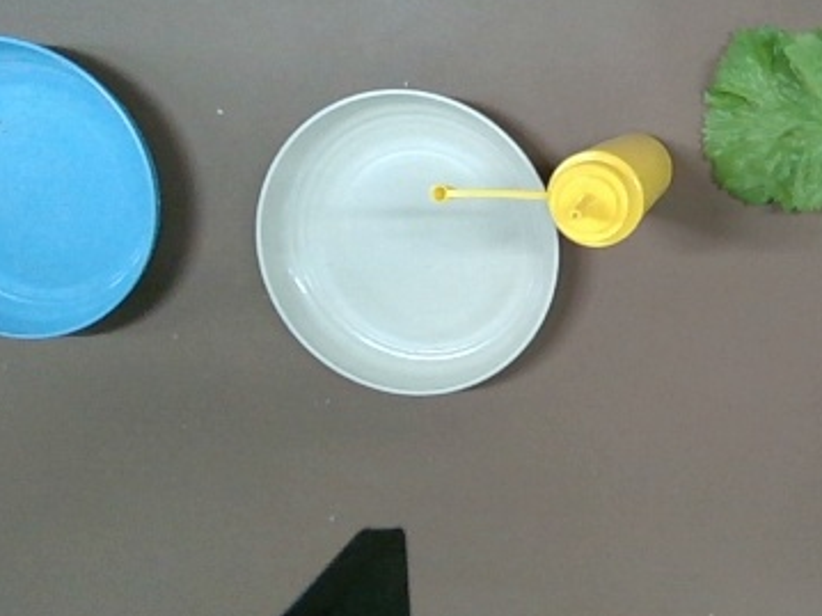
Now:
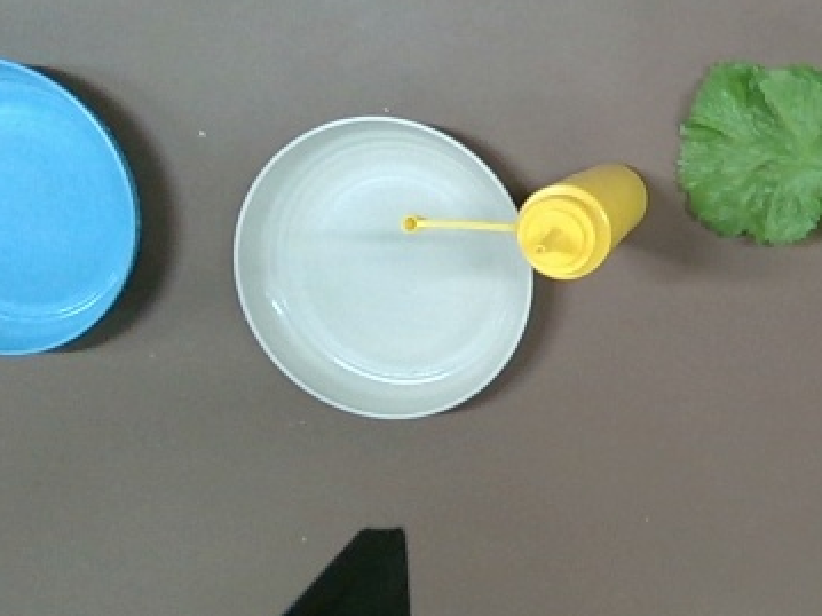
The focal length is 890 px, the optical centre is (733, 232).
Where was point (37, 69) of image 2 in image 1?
[51, 49]
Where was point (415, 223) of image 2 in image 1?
[444, 192]
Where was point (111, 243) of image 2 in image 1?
[131, 223]
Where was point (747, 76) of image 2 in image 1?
[772, 42]
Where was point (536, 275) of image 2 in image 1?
[564, 246]
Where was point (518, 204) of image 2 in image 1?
[545, 174]
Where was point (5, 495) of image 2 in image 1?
[32, 480]
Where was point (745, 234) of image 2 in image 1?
[772, 202]
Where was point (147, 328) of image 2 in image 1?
[169, 309]
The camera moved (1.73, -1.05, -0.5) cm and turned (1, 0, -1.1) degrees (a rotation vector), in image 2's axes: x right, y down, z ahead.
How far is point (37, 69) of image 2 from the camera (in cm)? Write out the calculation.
Match in image 1: (51, 49)
Lens distortion: too large to triangulate
Depth ≈ 58.4 cm
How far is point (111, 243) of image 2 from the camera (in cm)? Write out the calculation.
Match in image 1: (131, 223)
Lens distortion: too large to triangulate
Depth ≈ 58.3 cm
